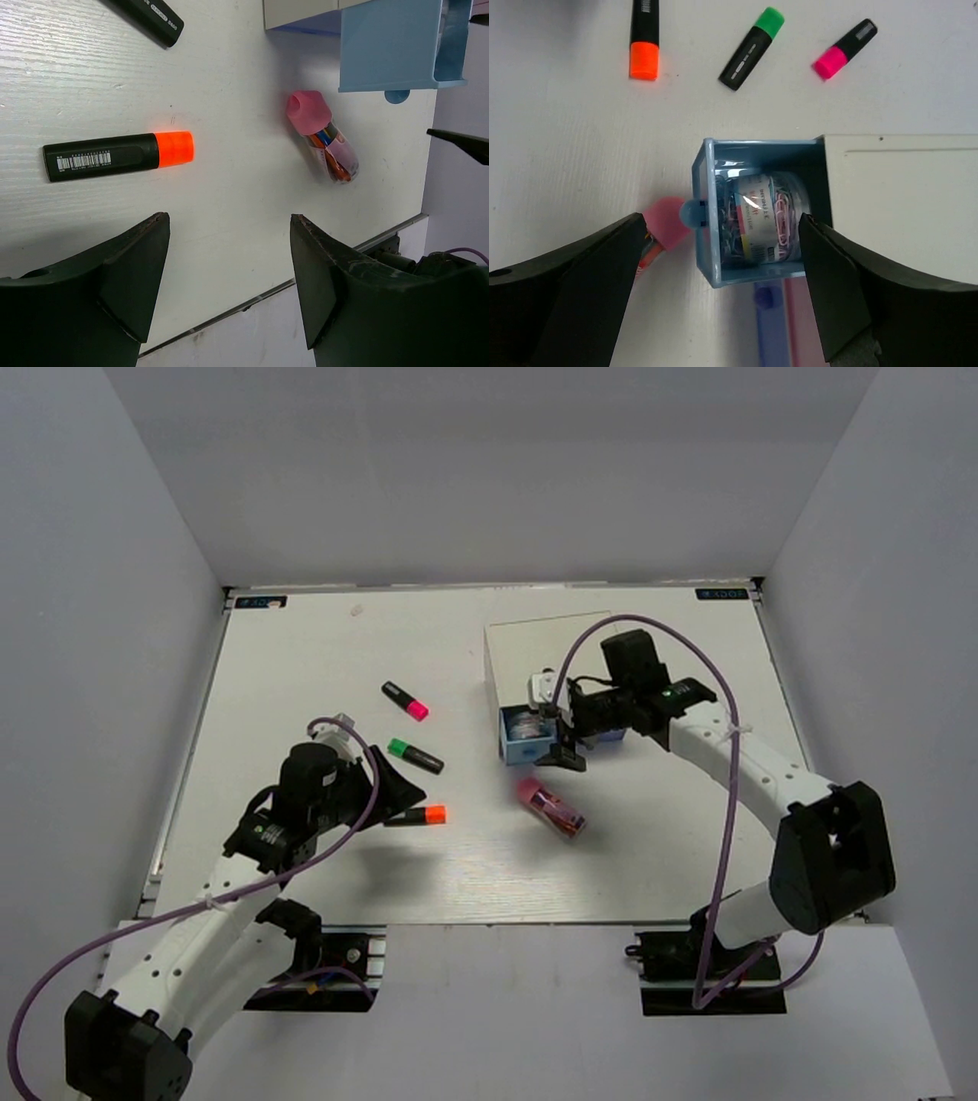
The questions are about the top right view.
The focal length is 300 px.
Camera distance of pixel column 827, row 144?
I'd say 16.2 cm.
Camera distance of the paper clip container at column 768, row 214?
I'd say 17.0 cm.
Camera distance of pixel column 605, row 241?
I'd say 10.7 cm.
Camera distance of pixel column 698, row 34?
I'd say 32.6 cm.
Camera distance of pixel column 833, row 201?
I'd say 15.9 cm.
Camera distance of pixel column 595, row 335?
I'd say 10.0 cm.
